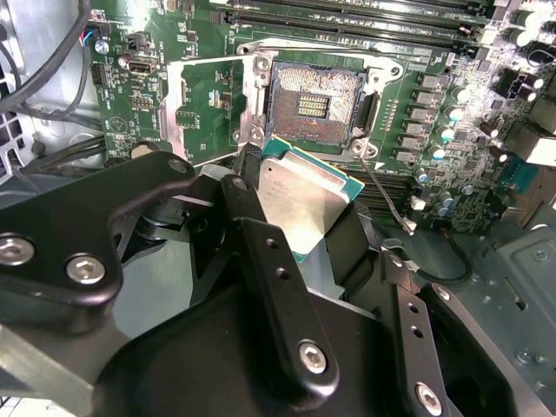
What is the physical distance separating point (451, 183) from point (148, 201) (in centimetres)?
23.6

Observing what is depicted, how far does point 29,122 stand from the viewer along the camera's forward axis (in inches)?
9.95

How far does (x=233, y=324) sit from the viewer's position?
0.238 ft

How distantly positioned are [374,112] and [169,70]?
5.15 inches

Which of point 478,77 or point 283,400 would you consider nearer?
point 283,400

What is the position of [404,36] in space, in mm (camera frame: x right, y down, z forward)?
(75, -99, 200)

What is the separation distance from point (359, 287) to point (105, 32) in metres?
0.205

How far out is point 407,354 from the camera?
0.079m

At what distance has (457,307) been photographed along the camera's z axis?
10.8cm

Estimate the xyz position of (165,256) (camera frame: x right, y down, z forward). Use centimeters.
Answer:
(-7.3, 3.4, 22.7)

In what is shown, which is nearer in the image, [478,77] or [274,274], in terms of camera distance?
[274,274]

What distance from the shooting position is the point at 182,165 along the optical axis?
0.111 metres

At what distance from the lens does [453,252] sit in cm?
26.5

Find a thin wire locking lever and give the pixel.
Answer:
(388, 201)

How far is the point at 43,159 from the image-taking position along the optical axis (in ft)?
0.851

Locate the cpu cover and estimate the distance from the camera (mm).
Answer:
[204,108], 230 mm

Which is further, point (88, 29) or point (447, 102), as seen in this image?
point (447, 102)

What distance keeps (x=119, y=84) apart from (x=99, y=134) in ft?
0.179

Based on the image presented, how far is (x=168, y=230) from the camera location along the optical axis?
4.44 inches
